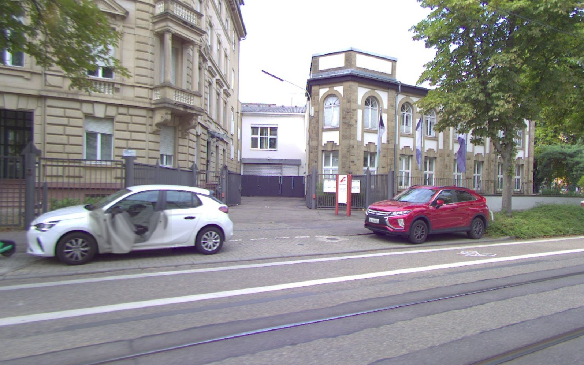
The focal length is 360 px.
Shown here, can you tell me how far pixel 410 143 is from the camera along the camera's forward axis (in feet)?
82.9

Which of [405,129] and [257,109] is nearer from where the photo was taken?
[405,129]

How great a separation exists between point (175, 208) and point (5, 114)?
1365cm

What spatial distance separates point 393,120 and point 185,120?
13696 millimetres

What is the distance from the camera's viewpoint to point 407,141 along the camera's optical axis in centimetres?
2510

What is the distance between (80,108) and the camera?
1554 centimetres

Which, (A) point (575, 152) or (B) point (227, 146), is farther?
(A) point (575, 152)

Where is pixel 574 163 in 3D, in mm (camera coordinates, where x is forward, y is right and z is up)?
(33216, 26140, 1731)

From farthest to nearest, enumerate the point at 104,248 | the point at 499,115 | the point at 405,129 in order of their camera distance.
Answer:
the point at 405,129 → the point at 499,115 → the point at 104,248

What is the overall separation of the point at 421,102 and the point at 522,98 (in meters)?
3.47

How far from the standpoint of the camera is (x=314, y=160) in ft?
77.5

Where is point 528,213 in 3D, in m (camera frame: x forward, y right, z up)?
(14.06, 9.28, -1.16)

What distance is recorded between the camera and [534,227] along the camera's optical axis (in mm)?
13045

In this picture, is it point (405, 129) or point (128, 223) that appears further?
point (405, 129)

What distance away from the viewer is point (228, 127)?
1303 inches

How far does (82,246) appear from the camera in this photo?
679 cm

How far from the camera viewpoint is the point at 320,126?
77.1ft

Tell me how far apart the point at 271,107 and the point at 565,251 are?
35.2 m

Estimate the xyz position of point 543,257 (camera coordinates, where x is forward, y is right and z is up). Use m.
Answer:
(7.75, 5.43, -1.57)

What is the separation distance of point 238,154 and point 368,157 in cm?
1856

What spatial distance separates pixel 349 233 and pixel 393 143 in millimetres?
14352

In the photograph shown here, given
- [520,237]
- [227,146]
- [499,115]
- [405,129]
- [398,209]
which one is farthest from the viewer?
[227,146]

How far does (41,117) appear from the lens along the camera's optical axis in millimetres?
14926
